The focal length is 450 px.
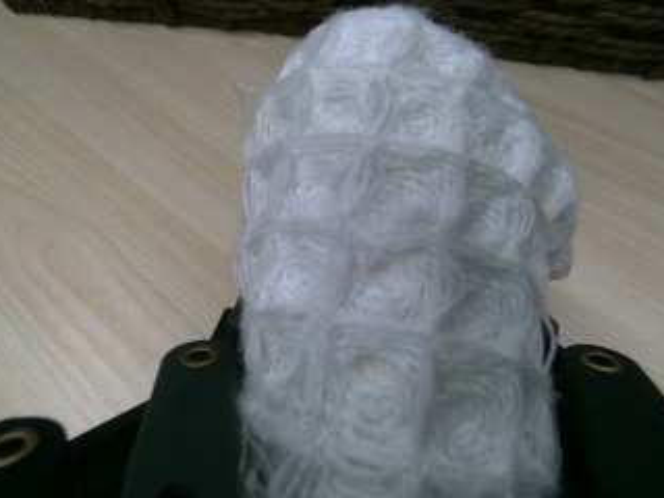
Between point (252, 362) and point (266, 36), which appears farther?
point (266, 36)

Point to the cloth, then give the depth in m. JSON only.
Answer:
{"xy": [395, 270], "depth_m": 0.063}

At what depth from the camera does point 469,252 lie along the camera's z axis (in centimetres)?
6.4

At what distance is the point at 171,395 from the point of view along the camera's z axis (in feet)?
0.214

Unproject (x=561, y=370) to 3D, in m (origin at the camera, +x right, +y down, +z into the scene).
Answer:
(0.037, 0.019, 0.072)

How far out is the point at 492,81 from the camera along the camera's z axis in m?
0.073

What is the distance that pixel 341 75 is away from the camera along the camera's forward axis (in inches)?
2.76

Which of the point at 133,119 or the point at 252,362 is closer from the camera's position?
the point at 252,362

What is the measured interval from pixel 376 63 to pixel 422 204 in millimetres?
24

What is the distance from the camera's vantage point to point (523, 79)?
0.174 metres

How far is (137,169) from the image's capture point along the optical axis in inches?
6.36

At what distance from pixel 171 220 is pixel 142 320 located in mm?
35

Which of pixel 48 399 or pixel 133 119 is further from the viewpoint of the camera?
pixel 133 119

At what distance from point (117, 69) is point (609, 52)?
0.191 m

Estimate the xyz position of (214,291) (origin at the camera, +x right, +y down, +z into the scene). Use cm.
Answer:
(-3.6, 1.3, 13.9)

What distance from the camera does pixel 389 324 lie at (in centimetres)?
6.1

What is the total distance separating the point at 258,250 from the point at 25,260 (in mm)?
117

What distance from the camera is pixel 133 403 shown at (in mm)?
125
